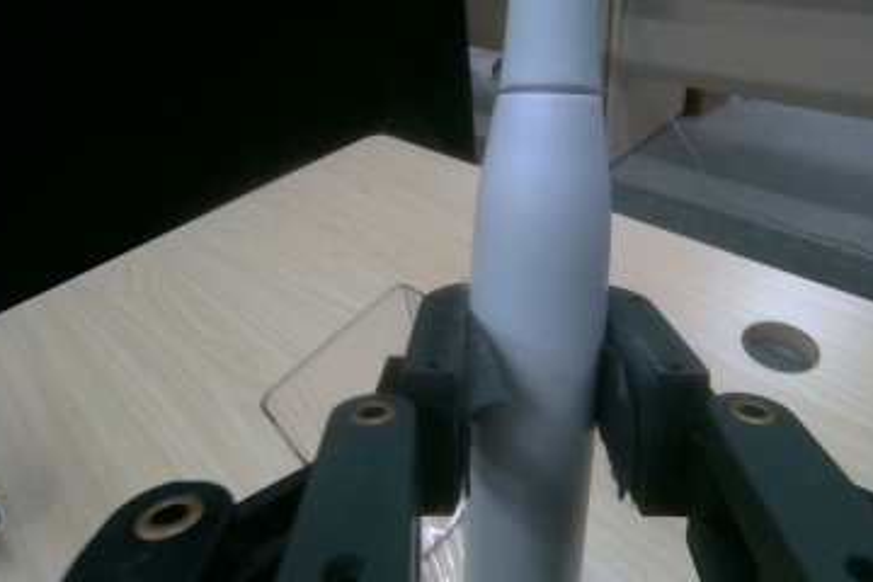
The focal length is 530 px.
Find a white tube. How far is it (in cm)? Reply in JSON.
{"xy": [541, 248], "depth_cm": 8.4}
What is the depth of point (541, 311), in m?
0.086
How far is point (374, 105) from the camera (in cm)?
96.1
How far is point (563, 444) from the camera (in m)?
0.092
